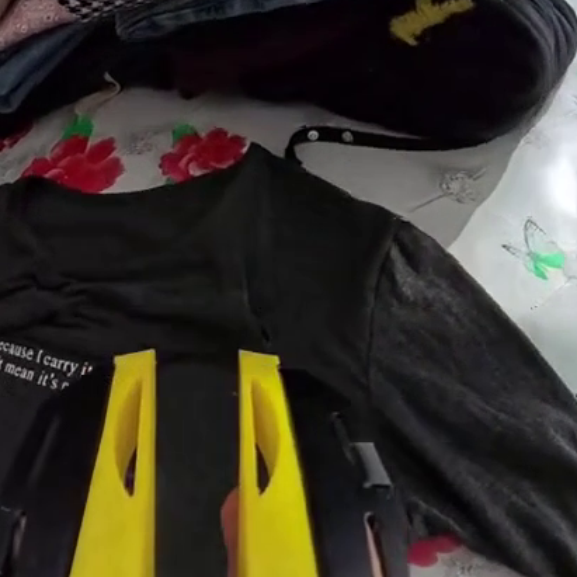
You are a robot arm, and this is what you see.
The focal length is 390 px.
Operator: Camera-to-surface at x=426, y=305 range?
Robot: Around 279 millimetres.
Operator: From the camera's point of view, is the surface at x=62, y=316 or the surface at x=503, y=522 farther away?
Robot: That's the surface at x=62, y=316.
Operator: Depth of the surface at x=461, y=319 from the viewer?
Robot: It's 272 millimetres away.
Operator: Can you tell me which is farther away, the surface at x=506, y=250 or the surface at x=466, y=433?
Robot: The surface at x=506, y=250 is farther.
